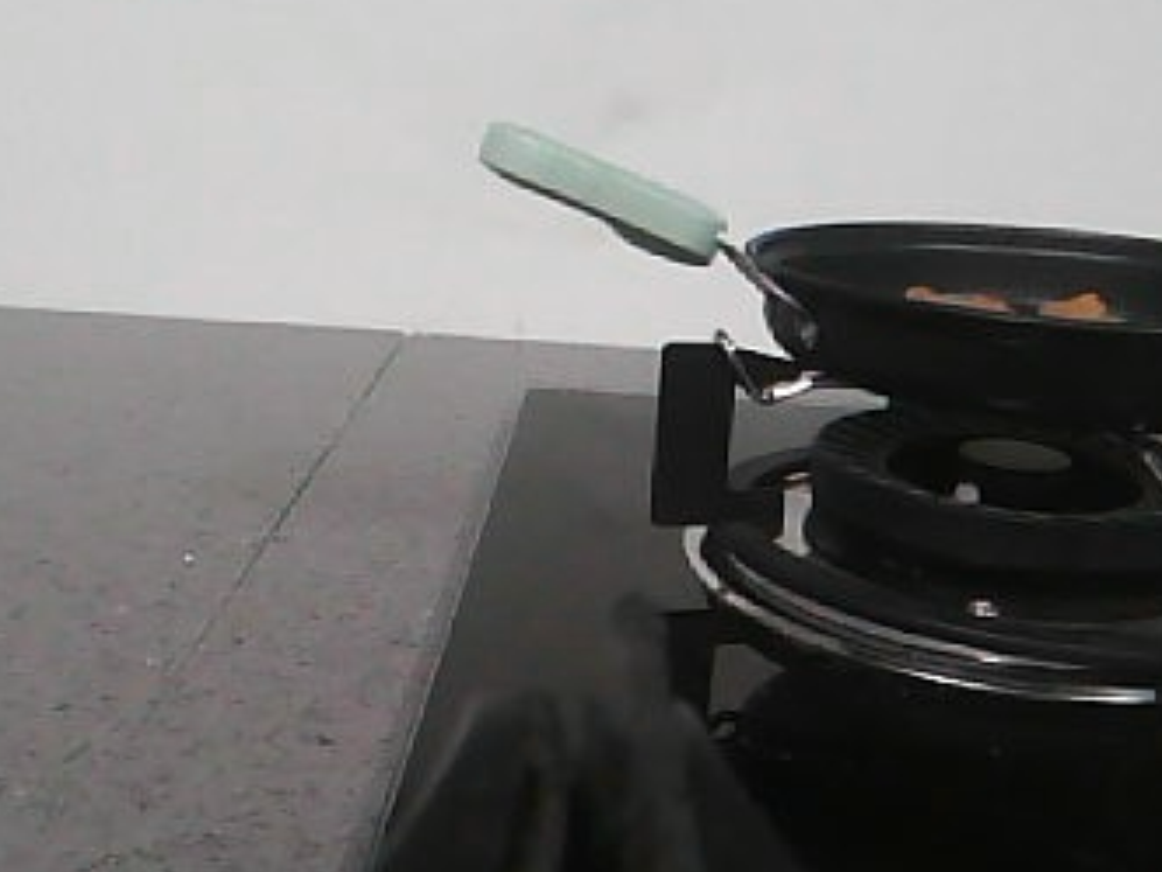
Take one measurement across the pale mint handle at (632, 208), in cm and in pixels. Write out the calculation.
True size ≈ 6.3 cm
Opposite edges: (485, 143), (719, 247)
Size in pixels = √((719 − 485)² + (247 − 143)²) = 256 px
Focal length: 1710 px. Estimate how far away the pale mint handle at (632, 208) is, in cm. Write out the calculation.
Distance from the camera = focal length × true size / size in pixels = 1710 × 6.3 / 256 = 42.1 cm
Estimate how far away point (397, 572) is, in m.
0.473
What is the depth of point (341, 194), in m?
0.734
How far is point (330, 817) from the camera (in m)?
0.340
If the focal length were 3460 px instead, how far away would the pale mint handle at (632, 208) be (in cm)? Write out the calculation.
Distance from the camera = focal length × true size / size in pixels = 3460 × 6.3 / 256 = 85.1 cm
